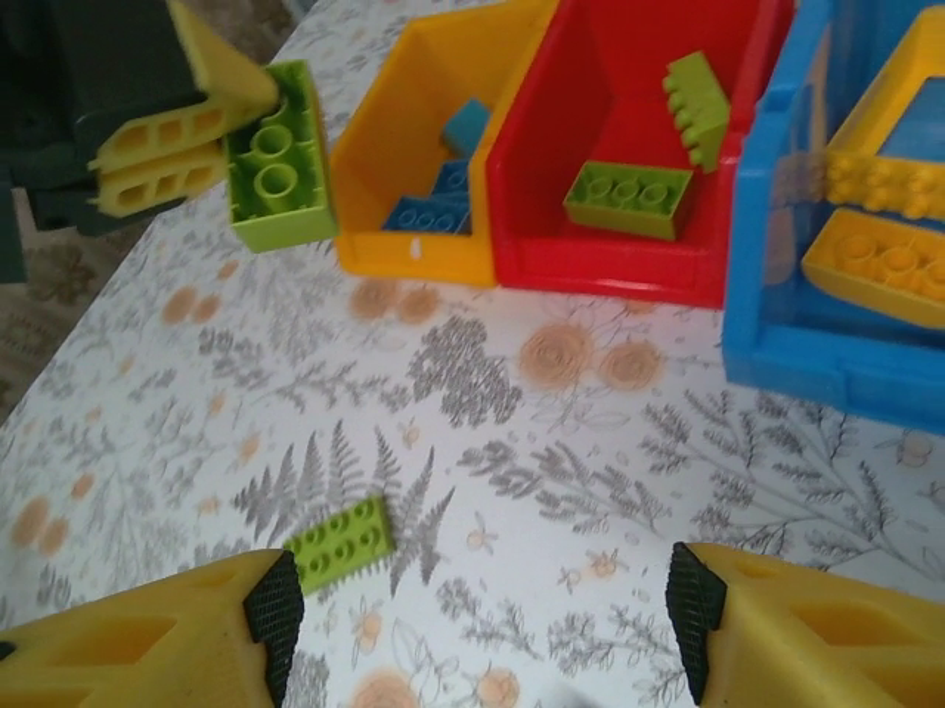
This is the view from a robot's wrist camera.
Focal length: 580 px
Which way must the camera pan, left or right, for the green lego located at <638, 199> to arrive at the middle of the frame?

right

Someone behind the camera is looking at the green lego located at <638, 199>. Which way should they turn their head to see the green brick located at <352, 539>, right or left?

left

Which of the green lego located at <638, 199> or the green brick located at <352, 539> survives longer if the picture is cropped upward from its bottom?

the green lego

